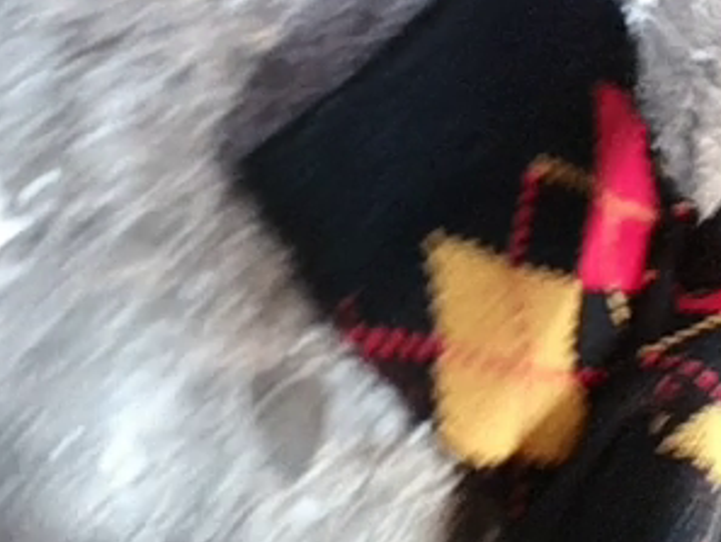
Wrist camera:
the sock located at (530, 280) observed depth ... 141 mm
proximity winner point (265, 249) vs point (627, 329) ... point (265, 249)
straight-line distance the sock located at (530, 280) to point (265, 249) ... 48 mm
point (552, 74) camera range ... 149 mm
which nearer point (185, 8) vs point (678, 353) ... point (185, 8)
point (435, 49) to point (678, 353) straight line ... 70 mm
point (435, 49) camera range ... 138 mm
